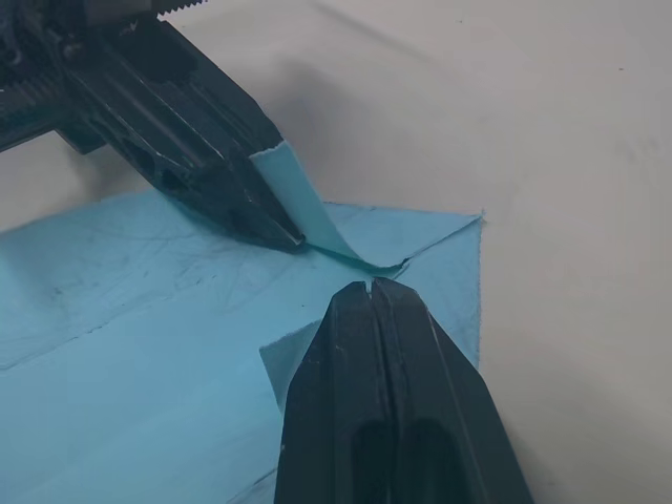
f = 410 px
Given pixel (381,163) and pixel (579,412), return the one closer to the camera. Return JSON.

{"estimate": "pixel (579,412)"}

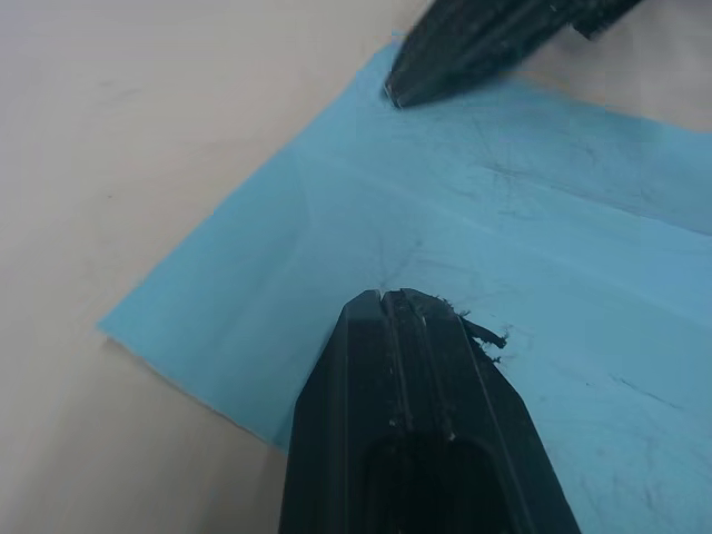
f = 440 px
Given pixel (463,358) and pixel (693,394), return the one closer to the camera. Return JSON.

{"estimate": "pixel (463,358)"}

